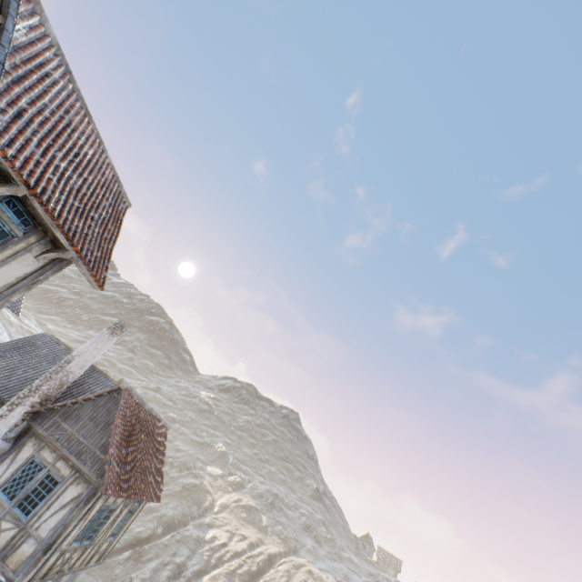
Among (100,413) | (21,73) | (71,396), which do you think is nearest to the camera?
(21,73)

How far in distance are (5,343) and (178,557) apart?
31608mm

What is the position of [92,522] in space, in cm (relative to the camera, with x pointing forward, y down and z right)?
(1106, 880, -755)

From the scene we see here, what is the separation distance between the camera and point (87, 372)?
1527 cm

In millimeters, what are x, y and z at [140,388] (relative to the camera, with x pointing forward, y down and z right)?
(70438, 23663, -36429)

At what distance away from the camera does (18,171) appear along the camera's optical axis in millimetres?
5246

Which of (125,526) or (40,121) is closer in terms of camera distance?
(40,121)

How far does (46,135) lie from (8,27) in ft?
10.5

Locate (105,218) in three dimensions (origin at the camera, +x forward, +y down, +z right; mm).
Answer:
(8359, -2077, -5342)

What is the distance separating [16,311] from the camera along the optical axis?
1644 centimetres

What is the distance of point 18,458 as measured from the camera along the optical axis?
35.6 feet

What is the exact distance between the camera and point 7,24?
3561mm

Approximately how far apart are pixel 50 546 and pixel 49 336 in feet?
35.4

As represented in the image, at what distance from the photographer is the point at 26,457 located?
1088 cm

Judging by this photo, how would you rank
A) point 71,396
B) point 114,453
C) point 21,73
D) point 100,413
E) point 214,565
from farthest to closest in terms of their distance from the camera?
point 214,565
point 71,396
point 100,413
point 114,453
point 21,73

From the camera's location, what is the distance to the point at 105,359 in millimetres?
71312

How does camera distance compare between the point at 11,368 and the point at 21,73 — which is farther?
the point at 11,368

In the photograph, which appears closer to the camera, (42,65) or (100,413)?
(42,65)

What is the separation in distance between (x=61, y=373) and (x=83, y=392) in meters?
2.29

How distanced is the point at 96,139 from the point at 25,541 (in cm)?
1297

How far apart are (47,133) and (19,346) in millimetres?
13862

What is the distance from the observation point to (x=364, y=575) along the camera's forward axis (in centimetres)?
5675

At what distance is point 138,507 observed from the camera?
14.6 m
